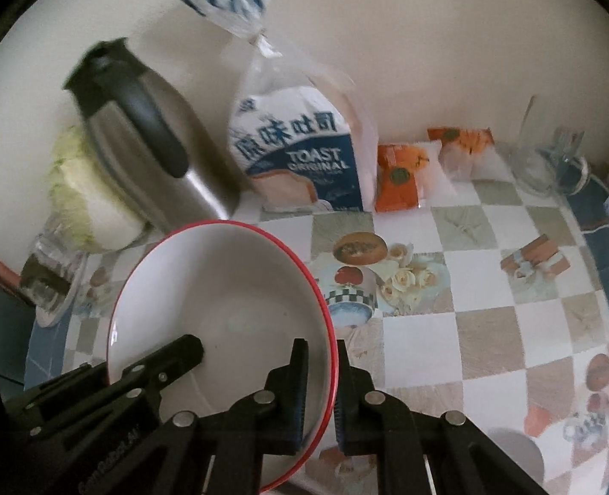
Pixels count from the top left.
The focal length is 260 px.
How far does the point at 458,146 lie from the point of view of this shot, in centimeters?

Approx. 25.8 cm

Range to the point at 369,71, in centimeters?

Approx. 25.1 cm

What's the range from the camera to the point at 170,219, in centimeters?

Approx. 29.3 cm

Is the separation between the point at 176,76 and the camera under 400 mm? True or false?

True

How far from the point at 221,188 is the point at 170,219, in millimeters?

Approx. 75 mm

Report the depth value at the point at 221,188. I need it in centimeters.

Approx. 31.3 cm

